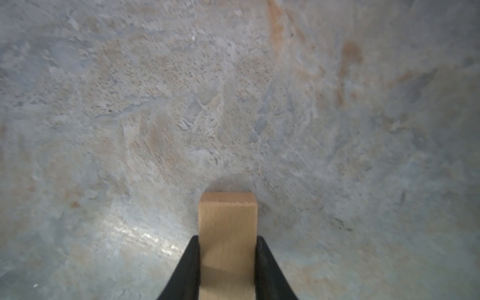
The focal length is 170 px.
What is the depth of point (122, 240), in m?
0.103
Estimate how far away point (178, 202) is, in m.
0.099
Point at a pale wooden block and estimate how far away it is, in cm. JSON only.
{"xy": [227, 210], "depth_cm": 8.4}
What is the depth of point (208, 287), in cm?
8.5
